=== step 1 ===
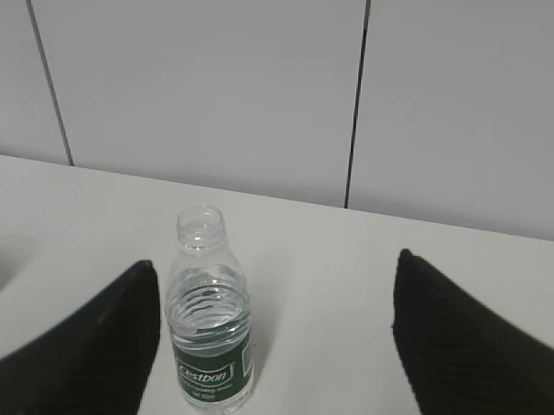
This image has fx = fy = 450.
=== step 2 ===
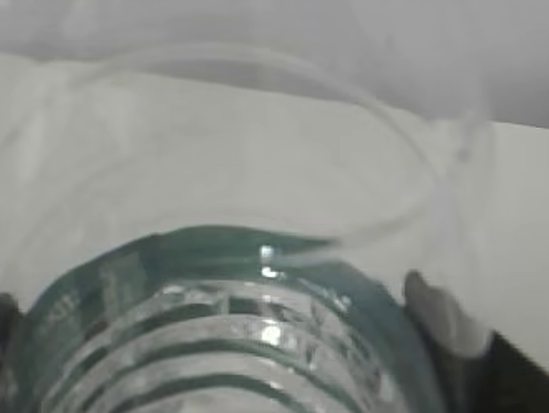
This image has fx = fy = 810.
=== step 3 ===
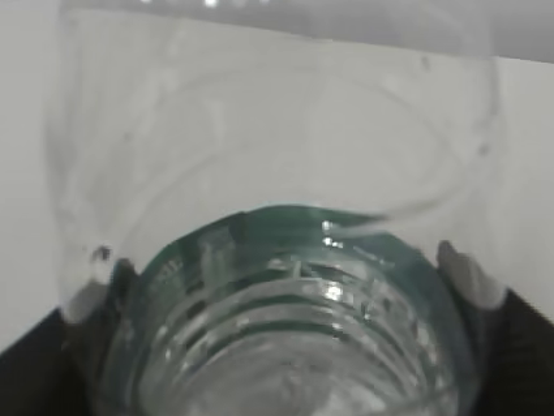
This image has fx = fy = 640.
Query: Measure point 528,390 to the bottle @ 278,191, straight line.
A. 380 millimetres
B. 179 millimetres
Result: B
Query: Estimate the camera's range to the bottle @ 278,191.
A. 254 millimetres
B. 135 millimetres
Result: A
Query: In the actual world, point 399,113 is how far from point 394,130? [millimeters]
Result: 12 millimetres
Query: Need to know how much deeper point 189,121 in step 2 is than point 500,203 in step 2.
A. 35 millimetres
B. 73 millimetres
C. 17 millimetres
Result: B
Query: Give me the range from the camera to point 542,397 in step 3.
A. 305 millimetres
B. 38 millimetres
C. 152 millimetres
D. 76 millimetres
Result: D
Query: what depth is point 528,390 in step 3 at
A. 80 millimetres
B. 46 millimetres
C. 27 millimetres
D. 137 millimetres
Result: A
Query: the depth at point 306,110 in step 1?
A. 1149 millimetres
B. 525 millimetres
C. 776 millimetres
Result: B
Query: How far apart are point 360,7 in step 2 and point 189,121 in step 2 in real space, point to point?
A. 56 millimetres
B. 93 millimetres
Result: B
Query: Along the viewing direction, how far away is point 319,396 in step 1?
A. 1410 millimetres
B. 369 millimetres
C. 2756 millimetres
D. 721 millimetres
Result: B
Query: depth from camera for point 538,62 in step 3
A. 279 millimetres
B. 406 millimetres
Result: A
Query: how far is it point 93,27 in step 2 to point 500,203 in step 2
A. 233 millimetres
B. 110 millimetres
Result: A
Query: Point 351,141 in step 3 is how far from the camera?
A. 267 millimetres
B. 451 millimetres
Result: A
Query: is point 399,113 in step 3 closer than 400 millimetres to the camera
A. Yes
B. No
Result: A
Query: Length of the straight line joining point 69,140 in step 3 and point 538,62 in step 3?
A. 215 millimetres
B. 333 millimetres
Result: A
